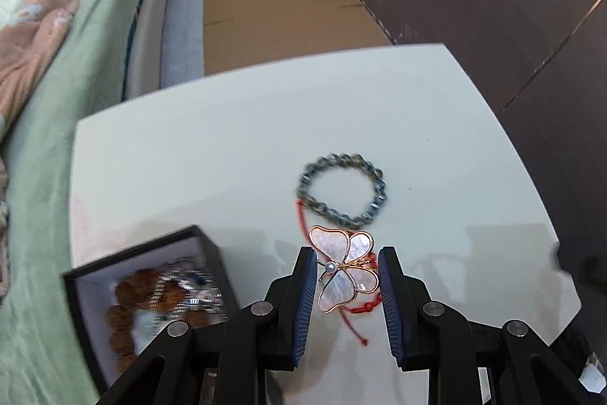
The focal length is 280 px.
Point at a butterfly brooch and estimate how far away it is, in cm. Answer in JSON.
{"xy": [344, 251], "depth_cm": 19.0}
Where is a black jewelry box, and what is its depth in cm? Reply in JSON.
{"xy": [161, 251], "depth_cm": 13.1}
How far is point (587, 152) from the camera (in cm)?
43.2
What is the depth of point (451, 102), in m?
0.279
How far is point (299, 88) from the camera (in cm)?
24.9
